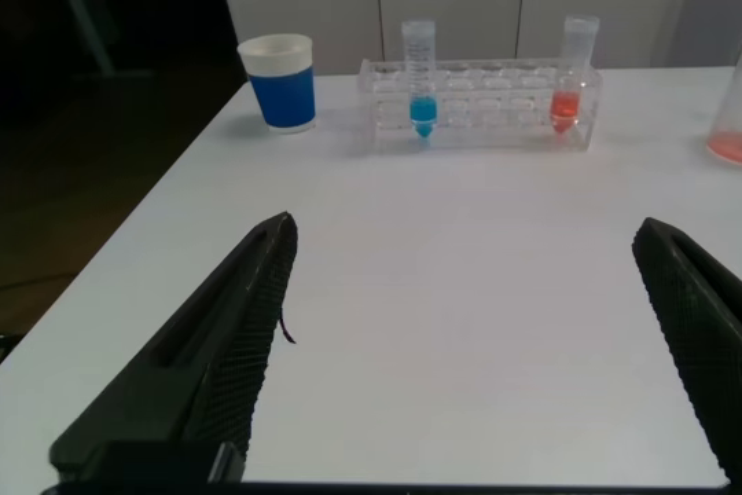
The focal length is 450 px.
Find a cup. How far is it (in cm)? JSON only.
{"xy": [286, 110], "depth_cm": 48.9}
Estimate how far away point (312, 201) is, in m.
0.405
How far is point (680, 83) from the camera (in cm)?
59.6
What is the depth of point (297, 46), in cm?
49.5
